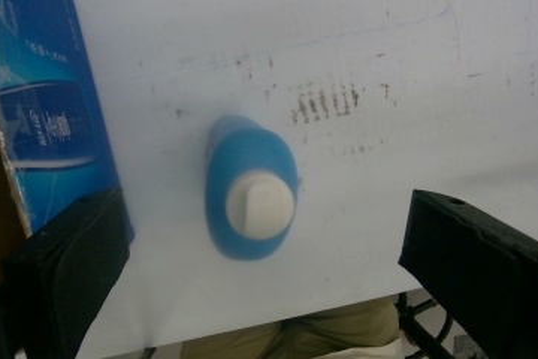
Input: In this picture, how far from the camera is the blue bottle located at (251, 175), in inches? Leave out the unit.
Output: 6.0
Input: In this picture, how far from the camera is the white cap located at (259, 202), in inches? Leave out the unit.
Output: 5.7
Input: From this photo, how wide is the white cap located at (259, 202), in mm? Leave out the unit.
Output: 31
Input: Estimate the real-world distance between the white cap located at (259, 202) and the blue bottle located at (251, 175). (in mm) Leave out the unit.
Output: 14
